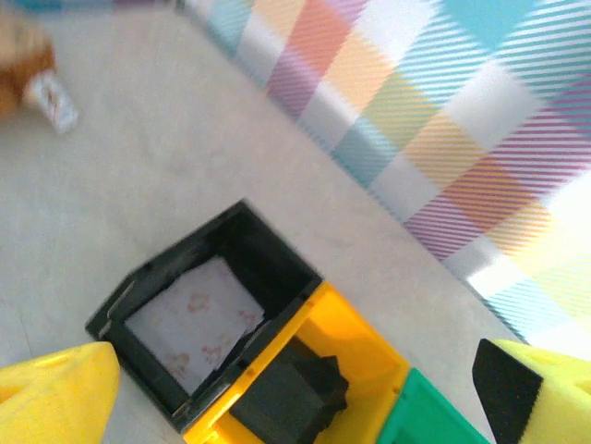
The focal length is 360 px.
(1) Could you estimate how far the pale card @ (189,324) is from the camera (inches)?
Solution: ~14.2 in
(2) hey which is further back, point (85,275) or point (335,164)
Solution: Point (335,164)
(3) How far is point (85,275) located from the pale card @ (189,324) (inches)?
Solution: ~4.4 in
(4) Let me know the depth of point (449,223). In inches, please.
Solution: ~22.3 in
